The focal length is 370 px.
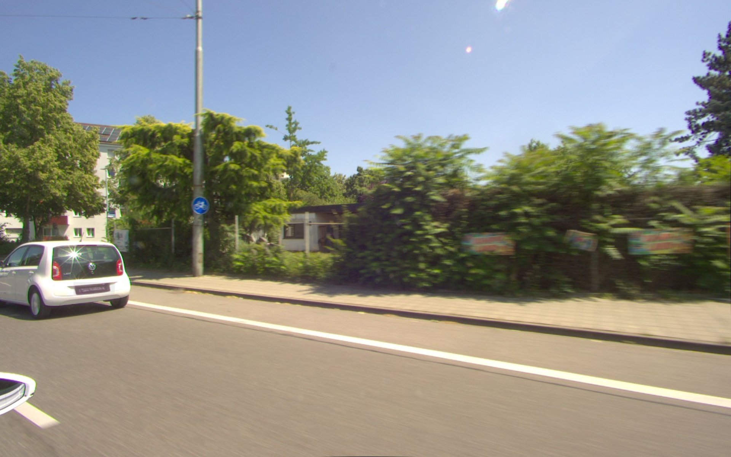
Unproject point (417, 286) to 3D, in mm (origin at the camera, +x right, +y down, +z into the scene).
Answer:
(1349, 1275, 9734)

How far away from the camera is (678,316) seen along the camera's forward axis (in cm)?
676

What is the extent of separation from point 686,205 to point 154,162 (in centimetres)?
1737

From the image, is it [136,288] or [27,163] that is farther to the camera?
[27,163]

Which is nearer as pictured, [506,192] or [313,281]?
[506,192]

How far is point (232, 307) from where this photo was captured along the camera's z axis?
332 inches

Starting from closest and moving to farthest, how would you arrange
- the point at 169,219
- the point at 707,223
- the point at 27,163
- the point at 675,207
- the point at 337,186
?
1. the point at 707,223
2. the point at 675,207
3. the point at 169,219
4. the point at 27,163
5. the point at 337,186

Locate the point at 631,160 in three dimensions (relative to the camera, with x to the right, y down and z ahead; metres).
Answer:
(6.71, -1.82, 9.46)

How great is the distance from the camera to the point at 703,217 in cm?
810

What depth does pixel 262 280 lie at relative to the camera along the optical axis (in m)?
12.2

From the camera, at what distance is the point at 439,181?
903cm

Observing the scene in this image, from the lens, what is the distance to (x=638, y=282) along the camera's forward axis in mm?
8427

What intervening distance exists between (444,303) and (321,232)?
2003 centimetres

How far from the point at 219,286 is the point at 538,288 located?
887 centimetres

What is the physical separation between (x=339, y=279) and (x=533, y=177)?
5.73 metres

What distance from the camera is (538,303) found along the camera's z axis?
8.03 metres

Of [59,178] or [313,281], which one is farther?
[59,178]

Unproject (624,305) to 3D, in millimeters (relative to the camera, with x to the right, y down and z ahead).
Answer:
(5338, 1391, 7727)

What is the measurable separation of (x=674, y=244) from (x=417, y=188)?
581 centimetres

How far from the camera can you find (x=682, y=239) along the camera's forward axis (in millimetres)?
8203

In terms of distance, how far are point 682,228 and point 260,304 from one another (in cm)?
965

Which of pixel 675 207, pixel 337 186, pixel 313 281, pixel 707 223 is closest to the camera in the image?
pixel 707 223

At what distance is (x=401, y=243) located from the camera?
9.88 m
